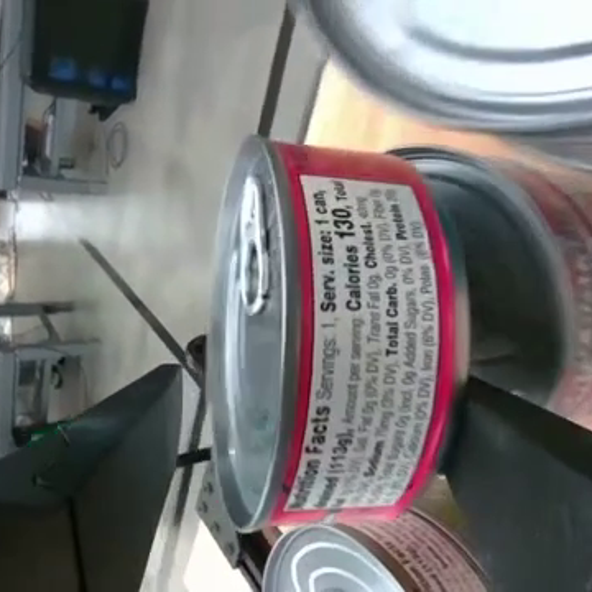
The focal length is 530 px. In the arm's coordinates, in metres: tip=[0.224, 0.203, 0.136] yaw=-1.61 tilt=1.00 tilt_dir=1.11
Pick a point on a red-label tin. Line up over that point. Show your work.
Red-label tin: pixel (346, 336)
Going straight down, the gripper lands at: (309, 393)
Offset right in the image ≈ 0.020 m
Offset up in the image ≈ 0.014 m
Image right, in the arm's axes = (cos(yaw), sin(yaw)) = (cos(-1.61), sin(-1.61)) = (-0.039, -0.999)
Image up, in the arm's axes = (-sin(yaw), cos(yaw)) = (0.999, -0.039)
Move = offset right * image right + offset up * image up = 0.020 * (-0.039, -0.999) + 0.014 * (0.999, -0.039) = (0.013, -0.021) m
New position = tip + move = (0.224, 0.203) + (0.013, -0.021) = (0.237, 0.182) m
Distance to move = sqrt(0.013^2 + (-0.021)^2) = 0.025 m
Lined up before the move (within 0.02 m)? 0.025 >= 0.02, so no
